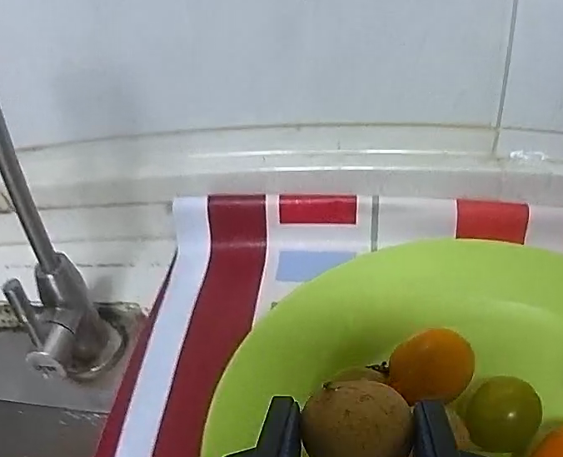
1. How far apart, point to point, are the surface at x=285, y=344 and the surface at x=390, y=297? A rough figure will do.
approx. 54 millimeters
2. Measure how much further back the surface at x=527, y=313 is relative to the round brown fruit @ x=356, y=434. A rough figure will do. (Use 'N/A' if it's out of view.)
approx. 105 millimeters
3. Estimate depth: the surface at x=112, y=438. A rough figure will do.
approx. 195 millimeters
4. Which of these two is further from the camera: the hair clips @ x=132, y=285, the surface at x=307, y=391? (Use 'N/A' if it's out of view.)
N/A
5. How far would I have to move to get from the surface at x=214, y=359 to the green fruit @ x=500, y=413 in a straight line? A rough figure will do. (Use 'N/A' if it's out of view.)
approx. 127 millimeters
6. Calculate the distance from the white tiled wall @ x=319, y=9 to the surface at x=509, y=300. A rough figure will do. (Use 'N/A' if it's out of view.)
approx. 165 millimeters
